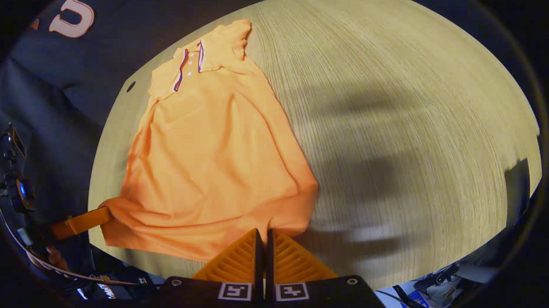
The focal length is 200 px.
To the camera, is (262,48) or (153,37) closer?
(262,48)

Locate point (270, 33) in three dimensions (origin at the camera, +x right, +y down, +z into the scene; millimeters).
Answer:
(-2, -253, 289)

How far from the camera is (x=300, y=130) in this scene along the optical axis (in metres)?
0.185

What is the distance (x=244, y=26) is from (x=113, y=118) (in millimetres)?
534

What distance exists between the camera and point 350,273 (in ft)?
0.383

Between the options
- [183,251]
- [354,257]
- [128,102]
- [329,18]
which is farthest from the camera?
[128,102]

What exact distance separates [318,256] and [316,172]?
82mm

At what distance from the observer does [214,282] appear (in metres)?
0.065

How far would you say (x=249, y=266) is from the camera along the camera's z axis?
0.091 metres

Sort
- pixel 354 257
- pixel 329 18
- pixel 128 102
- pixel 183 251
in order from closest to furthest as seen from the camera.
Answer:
pixel 354 257 → pixel 183 251 → pixel 329 18 → pixel 128 102

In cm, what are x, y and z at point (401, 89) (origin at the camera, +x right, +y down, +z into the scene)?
(13.6, -7.6, 15.9)

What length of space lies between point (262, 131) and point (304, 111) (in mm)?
50

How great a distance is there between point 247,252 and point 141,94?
525mm

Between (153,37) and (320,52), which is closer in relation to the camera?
(320,52)

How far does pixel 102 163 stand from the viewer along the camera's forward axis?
1.204 feet

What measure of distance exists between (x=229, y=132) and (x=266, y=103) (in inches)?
2.20

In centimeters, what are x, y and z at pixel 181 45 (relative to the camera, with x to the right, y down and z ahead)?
(-28.5, -39.3, 46.0)

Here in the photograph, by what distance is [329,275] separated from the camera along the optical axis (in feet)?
0.263

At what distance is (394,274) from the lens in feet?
0.333

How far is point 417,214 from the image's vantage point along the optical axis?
0.116 m

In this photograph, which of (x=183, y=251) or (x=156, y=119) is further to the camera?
(x=156, y=119)

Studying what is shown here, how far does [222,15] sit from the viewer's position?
0.450 metres

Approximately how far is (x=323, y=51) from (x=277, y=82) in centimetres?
8.7
